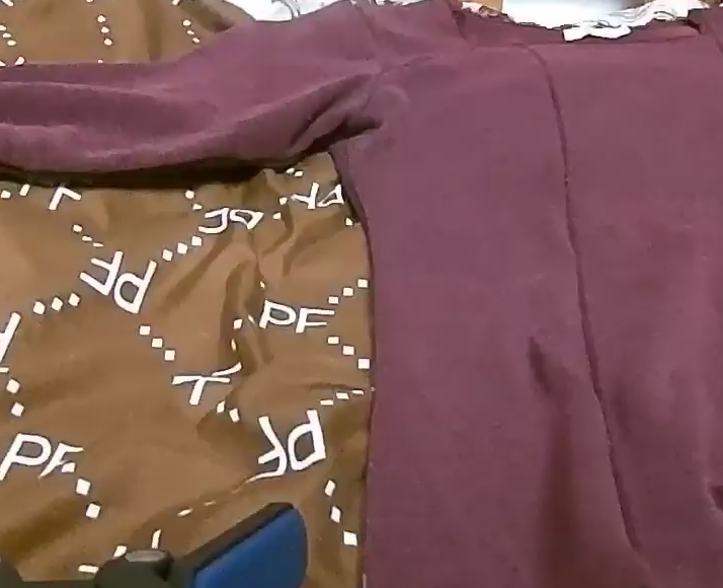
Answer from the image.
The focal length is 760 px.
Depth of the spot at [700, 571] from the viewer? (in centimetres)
18.7 centimetres, roughly.
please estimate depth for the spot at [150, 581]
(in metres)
0.089 metres.
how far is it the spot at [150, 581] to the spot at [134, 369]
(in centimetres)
Looks like 20.4 centimetres.
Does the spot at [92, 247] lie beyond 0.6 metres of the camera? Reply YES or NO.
NO
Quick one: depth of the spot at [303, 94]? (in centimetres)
I'd estimate 43.3 centimetres.
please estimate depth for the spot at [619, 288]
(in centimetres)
Maybe 32.6 centimetres.
